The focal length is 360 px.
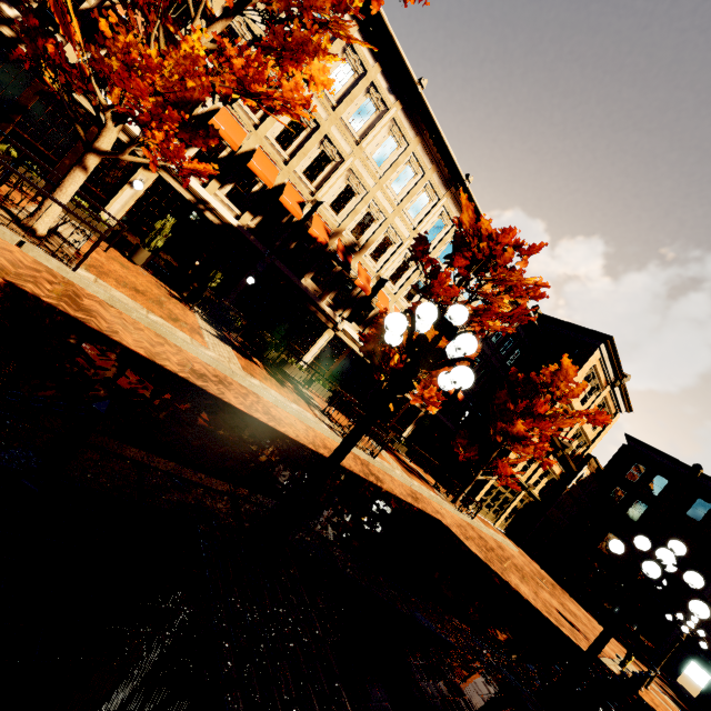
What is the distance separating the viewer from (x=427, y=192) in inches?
723

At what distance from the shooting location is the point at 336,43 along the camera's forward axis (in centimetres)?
1379

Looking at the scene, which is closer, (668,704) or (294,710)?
(294,710)

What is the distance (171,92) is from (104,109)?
4.45 ft

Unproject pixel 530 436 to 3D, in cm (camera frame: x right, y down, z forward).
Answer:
(925, 426, 1880)

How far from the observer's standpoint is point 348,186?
16328 millimetres

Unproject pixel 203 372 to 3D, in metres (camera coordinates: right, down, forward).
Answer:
(-3.66, 0.42, 8.59)

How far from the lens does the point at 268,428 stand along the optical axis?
8.55 m

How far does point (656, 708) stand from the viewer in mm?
13172

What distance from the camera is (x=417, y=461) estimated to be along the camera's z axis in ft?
83.5

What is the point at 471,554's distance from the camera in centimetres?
1309

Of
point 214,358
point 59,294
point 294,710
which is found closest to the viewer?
point 294,710

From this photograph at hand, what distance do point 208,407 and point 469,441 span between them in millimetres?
17329

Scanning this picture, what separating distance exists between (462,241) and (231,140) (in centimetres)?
933

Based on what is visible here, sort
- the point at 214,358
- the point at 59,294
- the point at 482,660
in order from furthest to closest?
the point at 214,358, the point at 59,294, the point at 482,660

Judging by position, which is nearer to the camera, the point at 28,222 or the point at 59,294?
the point at 59,294

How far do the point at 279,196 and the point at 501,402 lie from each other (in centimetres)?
1583

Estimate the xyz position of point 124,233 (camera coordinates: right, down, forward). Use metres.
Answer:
(-8.44, -4.45, 13.02)

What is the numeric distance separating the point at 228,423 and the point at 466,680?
220 inches

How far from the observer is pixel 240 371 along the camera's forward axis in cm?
1065

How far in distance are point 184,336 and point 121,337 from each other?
107 inches

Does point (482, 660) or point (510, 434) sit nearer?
point (482, 660)

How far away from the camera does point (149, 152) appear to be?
7312 mm
